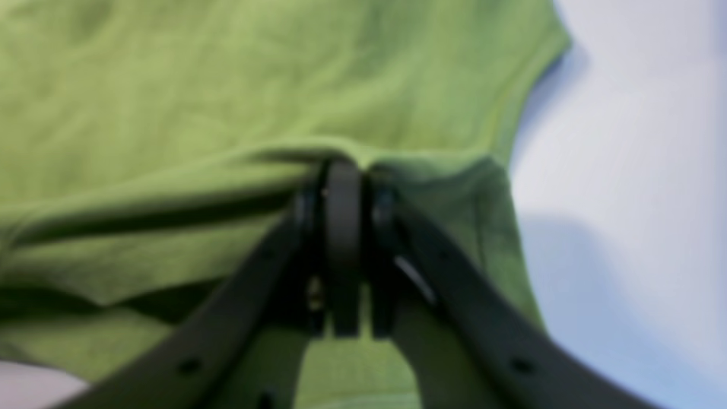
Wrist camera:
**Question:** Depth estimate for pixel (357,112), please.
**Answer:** 0.198 metres

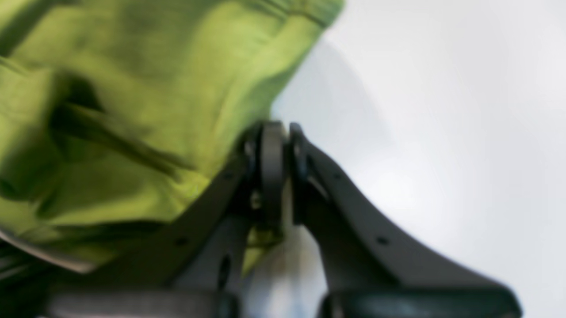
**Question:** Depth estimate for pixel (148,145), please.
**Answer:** 0.118 metres

